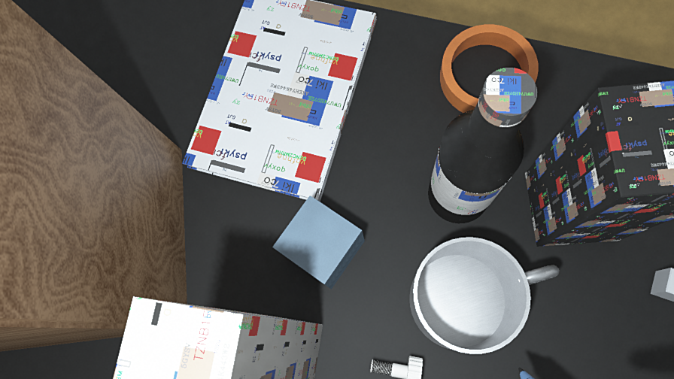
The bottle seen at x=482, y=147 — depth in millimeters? 350
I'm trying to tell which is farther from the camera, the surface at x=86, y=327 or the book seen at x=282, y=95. book seen at x=282, y=95
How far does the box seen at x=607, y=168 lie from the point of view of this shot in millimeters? 335
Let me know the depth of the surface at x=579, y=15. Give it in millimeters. 1284
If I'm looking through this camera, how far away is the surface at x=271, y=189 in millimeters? 541
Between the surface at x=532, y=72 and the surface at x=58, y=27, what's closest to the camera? surface at x=532, y=72
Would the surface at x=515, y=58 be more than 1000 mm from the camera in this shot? no
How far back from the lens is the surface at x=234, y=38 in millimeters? 577
